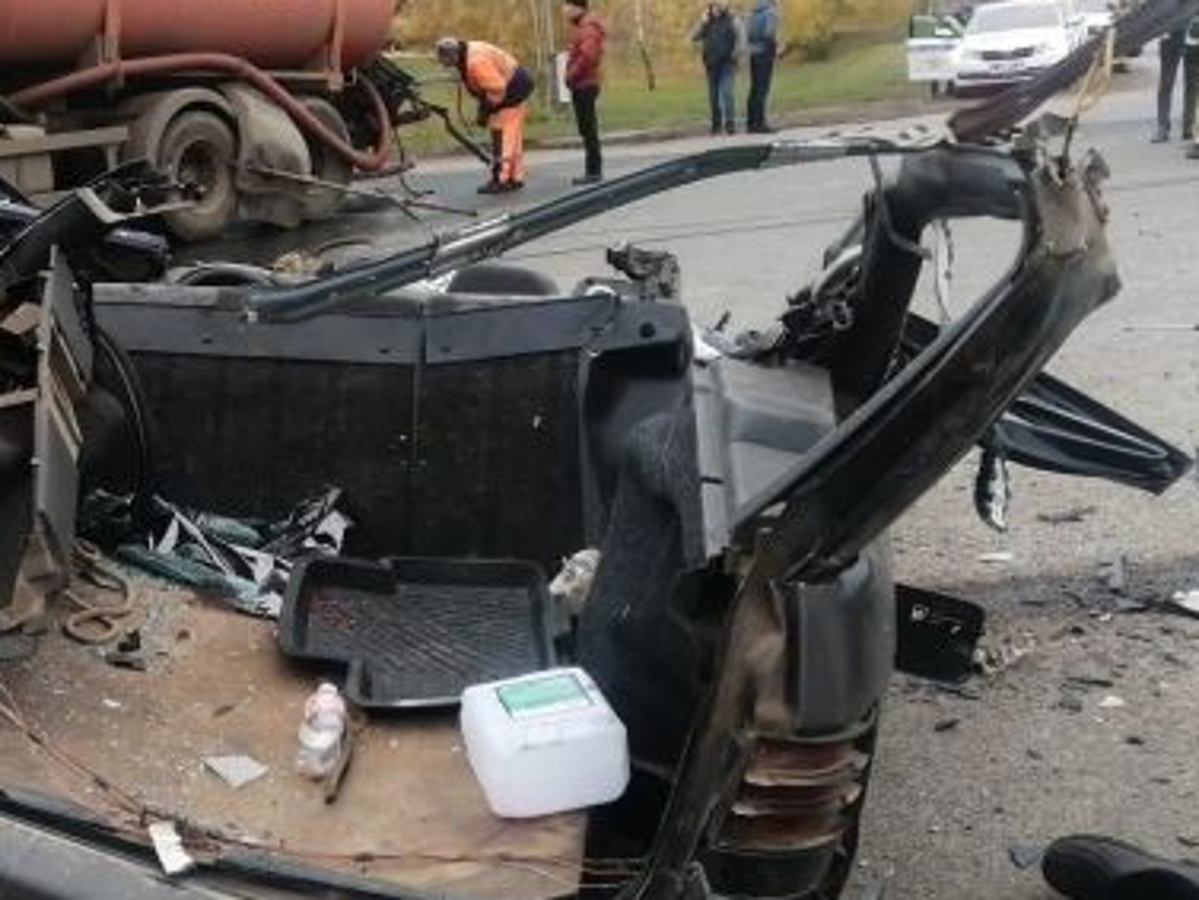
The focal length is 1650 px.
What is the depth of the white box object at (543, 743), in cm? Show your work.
Endpoints: (462, 743), (628, 743)
Real size ~ 25.6 cm
Apparent size = 628 - 462 = 166 px
Depth = focal length * real size / apparent size = 1650 * 25.6 / 166 = 254.5 cm
